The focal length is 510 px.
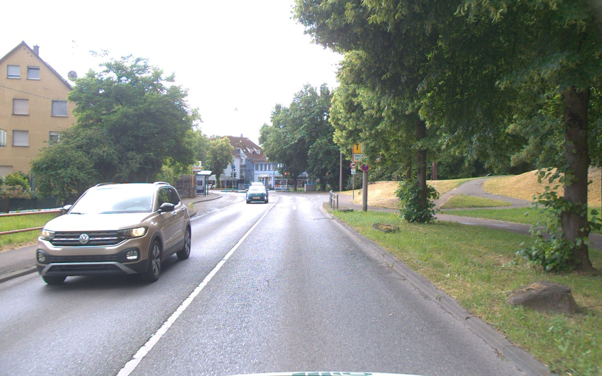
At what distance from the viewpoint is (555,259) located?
27.6 feet

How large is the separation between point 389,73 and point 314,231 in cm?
812

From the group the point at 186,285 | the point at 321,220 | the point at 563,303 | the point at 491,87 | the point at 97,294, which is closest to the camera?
the point at 563,303

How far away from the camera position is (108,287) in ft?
25.1

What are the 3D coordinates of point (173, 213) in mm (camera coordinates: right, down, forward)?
(-2469, 509, 9414)

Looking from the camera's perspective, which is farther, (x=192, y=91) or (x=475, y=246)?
(x=192, y=91)

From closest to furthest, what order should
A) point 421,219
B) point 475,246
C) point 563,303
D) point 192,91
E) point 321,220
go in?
point 563,303 < point 475,246 < point 421,219 < point 321,220 < point 192,91

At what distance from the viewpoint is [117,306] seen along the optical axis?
6.35 metres

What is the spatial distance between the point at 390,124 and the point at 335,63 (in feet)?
18.7

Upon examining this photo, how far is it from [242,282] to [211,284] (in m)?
0.50

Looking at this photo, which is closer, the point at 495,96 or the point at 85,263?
the point at 85,263

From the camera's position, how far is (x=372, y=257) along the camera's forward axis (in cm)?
1080

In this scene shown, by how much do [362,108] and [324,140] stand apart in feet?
185

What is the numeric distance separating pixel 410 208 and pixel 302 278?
11394mm

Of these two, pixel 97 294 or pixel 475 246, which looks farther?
pixel 475 246

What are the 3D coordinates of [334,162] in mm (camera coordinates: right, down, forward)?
(4237, -3274, 75905)

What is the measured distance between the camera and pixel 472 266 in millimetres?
8892

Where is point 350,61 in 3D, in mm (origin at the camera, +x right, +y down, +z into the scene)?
(932, -2446, 10548)

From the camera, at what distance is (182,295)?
696 centimetres

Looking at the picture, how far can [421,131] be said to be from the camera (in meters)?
18.7

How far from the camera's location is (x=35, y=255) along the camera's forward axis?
10.7m

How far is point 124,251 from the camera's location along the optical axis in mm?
8033

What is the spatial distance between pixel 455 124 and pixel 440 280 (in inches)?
194
